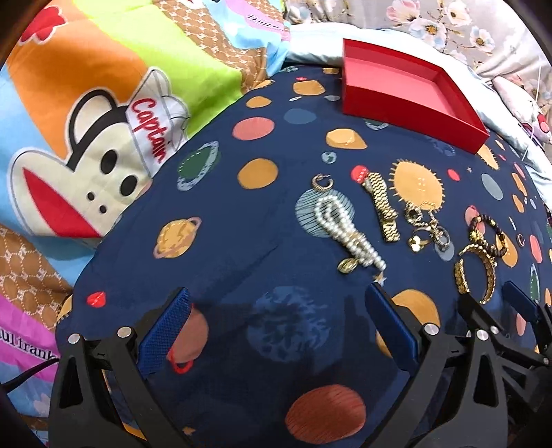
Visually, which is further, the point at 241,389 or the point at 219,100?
the point at 219,100

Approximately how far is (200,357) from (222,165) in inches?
6.59

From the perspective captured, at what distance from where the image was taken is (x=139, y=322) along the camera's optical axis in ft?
0.231

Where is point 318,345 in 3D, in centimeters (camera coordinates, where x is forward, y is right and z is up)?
(11.3, 2.6, -7.4)

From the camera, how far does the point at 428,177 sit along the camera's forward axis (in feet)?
0.600

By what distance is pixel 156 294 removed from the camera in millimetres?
132

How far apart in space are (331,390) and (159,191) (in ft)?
0.716

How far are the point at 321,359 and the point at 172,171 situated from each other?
214mm

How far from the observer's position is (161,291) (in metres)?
0.133

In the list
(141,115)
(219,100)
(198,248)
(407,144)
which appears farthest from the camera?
(219,100)

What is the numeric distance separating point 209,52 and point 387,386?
44.9cm

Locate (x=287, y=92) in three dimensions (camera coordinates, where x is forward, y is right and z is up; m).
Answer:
(0.292, 0.018, 0.208)

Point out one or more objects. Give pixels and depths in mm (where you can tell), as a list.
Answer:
- pearl strand (345,227)
- gold link band (381,206)
- cartoon monkey quilt (86,137)
- gold bangle (475,269)
- empty red tray (407,100): 193 mm

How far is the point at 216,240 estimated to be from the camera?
15.5cm

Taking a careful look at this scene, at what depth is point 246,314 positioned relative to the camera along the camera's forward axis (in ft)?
0.412

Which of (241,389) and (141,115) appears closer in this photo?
(241,389)

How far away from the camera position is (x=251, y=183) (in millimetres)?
183

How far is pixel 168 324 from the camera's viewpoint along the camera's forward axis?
81 mm
